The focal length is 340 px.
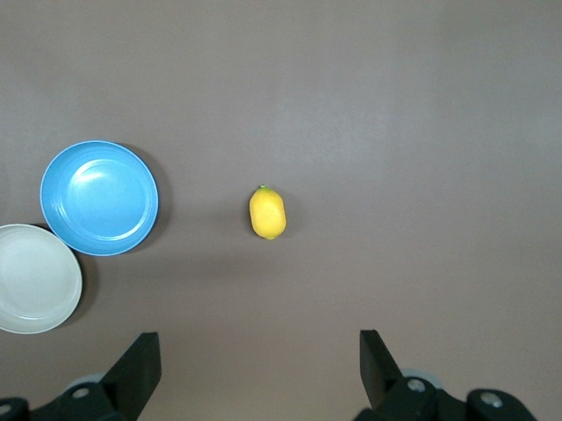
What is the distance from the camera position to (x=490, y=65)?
589mm

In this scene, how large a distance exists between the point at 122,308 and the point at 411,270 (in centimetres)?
53.8

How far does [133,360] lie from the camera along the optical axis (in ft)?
0.41

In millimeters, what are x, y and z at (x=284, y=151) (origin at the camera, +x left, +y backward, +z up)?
(-2, -597, 106)

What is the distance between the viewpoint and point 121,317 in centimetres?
62.3

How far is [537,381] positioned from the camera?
663mm

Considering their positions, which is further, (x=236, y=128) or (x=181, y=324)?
(x=181, y=324)

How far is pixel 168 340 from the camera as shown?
24.83 inches

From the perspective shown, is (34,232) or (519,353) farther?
(519,353)

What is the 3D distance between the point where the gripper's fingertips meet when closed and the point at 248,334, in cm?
50.3

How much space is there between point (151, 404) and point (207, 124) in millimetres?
539

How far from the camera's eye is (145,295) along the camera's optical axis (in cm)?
61.9

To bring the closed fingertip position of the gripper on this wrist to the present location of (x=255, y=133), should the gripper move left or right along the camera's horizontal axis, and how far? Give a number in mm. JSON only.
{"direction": "left", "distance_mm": 38}

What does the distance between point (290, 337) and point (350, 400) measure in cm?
17.8

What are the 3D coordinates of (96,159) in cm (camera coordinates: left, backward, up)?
(32.1, -58.0, 9.1)

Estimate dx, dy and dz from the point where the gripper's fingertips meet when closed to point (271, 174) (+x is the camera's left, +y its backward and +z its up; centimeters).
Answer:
(0.9, -43.7, 12.5)

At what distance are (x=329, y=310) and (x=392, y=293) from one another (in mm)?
123

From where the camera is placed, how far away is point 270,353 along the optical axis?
0.64m

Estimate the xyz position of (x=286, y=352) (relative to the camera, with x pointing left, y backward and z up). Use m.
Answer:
(-0.007, -0.640, -0.265)

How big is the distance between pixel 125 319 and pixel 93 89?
41.2 centimetres

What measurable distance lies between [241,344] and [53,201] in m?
0.42

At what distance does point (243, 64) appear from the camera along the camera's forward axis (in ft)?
1.89

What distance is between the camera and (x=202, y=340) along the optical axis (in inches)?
24.90

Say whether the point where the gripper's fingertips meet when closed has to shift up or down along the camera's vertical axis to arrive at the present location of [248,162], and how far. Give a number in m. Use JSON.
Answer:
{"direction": "up", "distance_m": 0.146}

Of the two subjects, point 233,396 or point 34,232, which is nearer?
point 34,232
